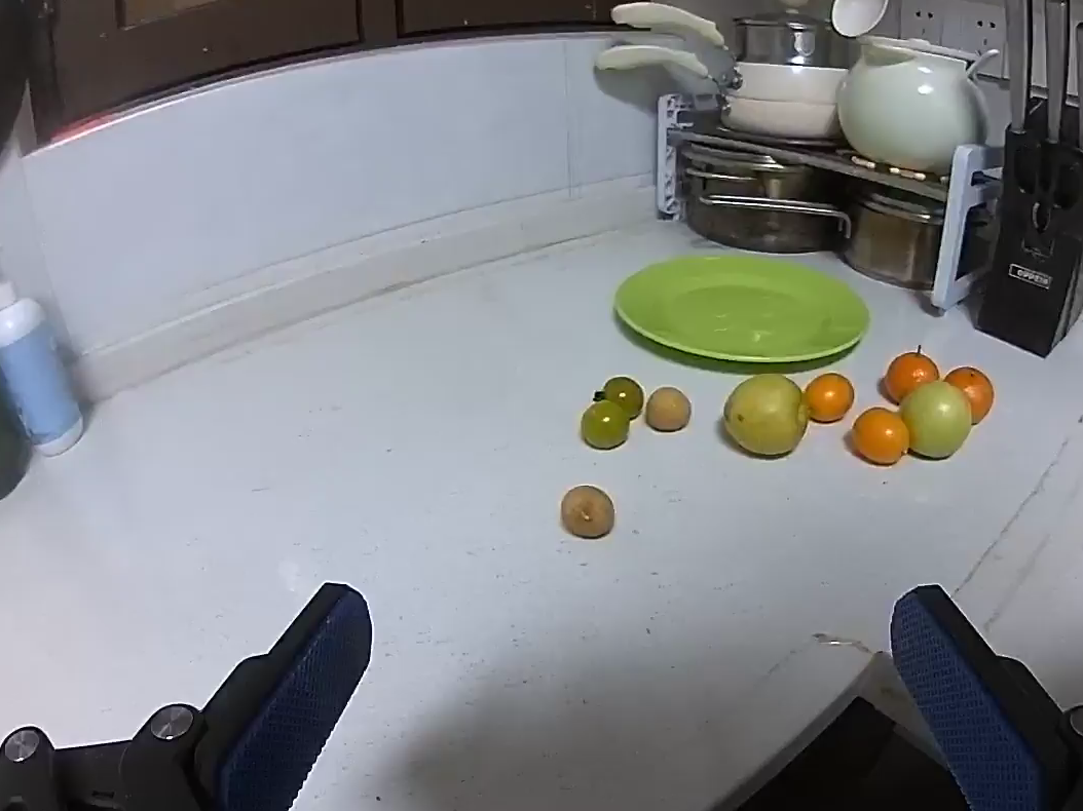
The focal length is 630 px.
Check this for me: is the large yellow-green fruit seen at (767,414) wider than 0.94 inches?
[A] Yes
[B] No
A
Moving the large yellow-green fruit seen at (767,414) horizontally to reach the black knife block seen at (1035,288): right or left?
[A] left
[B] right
B
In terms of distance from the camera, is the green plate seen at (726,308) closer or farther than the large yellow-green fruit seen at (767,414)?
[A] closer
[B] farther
B
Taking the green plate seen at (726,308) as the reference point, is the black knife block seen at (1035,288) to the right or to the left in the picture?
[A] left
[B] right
B
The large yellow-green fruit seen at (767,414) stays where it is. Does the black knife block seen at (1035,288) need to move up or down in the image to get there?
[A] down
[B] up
A
